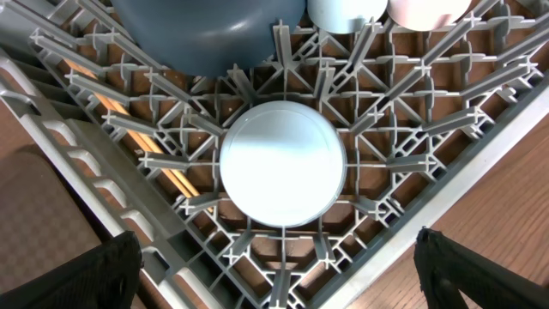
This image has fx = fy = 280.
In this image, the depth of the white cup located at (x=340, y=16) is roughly 0.25 metres.
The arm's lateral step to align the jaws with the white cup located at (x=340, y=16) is 0.06 metres right.
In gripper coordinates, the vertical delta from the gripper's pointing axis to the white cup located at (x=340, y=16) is 0.08 metres up.
